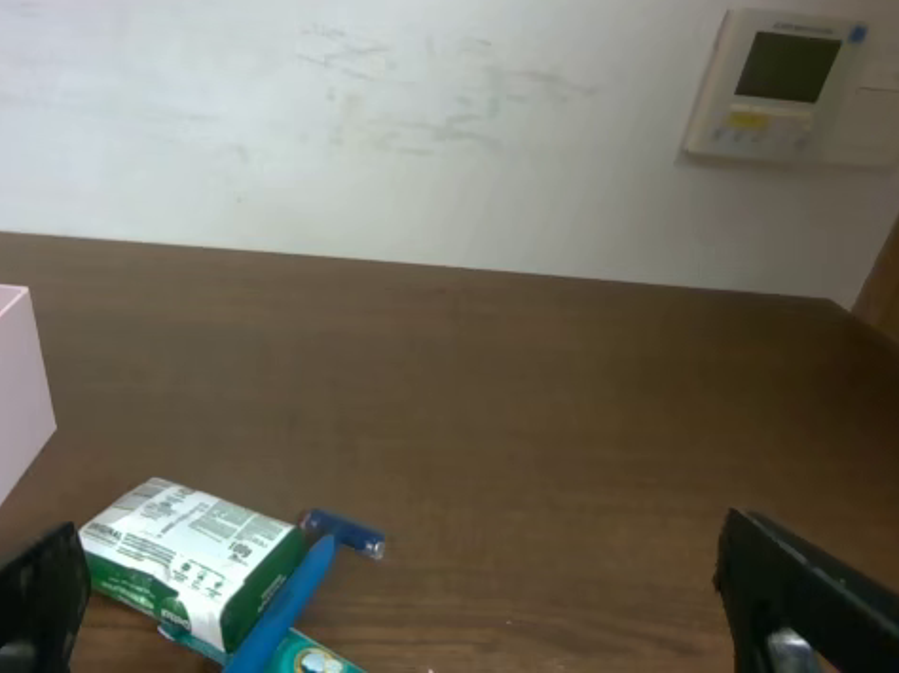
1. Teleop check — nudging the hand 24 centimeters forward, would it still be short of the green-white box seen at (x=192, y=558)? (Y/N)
N
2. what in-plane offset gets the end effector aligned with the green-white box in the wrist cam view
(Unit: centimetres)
left: 7.6, down: 11.6
